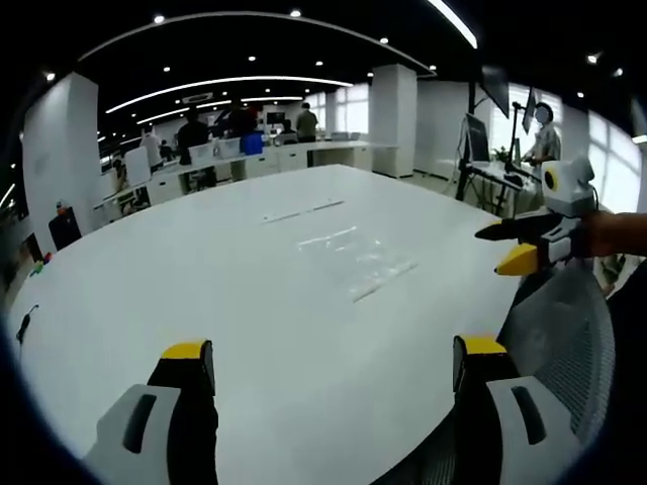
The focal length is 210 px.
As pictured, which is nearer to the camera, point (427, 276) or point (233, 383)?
point (233, 383)

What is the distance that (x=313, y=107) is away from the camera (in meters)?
5.765

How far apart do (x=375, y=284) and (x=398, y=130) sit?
455.1 centimetres

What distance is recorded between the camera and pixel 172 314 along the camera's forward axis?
281 mm

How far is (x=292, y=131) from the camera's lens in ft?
13.447

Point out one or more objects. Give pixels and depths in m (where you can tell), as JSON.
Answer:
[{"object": "clear resealable bag", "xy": [359, 258]}, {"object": "thin pale strip", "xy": [304, 212], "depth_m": 0.644}]

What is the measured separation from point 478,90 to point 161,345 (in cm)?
521.0

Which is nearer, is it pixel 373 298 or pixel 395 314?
pixel 395 314

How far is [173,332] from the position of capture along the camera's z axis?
25.0 cm

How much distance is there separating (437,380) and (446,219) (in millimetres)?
529

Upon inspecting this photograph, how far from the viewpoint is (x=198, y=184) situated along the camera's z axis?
335.3 cm

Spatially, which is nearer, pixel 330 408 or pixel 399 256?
pixel 330 408

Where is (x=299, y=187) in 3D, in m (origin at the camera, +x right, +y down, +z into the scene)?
(-0.126, -0.243, 0.895)

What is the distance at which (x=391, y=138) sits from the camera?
4.129 metres

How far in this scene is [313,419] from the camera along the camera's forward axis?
0.169 metres

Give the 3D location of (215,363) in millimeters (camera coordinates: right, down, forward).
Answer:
(-149, 157, 221)

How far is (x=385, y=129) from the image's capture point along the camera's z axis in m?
4.165

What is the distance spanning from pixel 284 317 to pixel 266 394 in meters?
0.124
